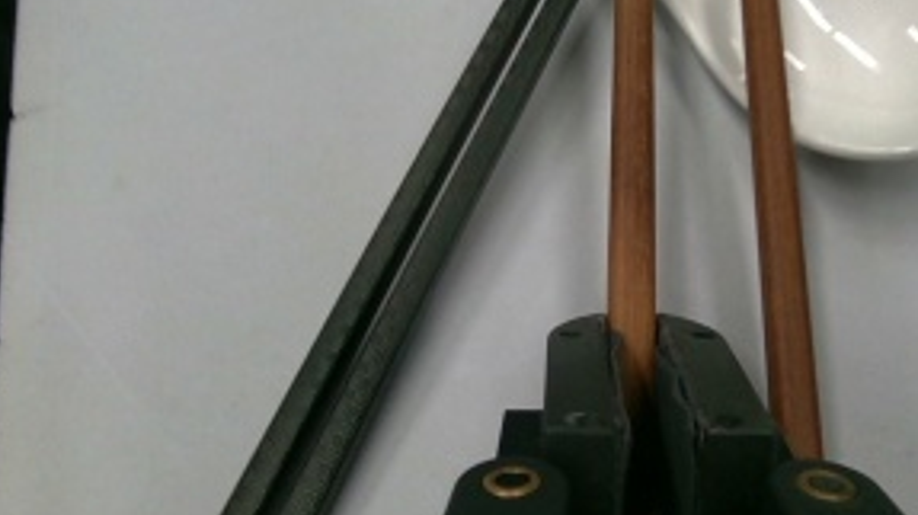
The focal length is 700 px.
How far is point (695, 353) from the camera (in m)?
0.085
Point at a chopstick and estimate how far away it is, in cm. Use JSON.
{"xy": [292, 478], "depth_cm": 10.8}
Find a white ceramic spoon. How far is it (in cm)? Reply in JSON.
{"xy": [916, 49], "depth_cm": 11.6}
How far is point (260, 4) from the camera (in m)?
0.150
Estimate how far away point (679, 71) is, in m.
0.138
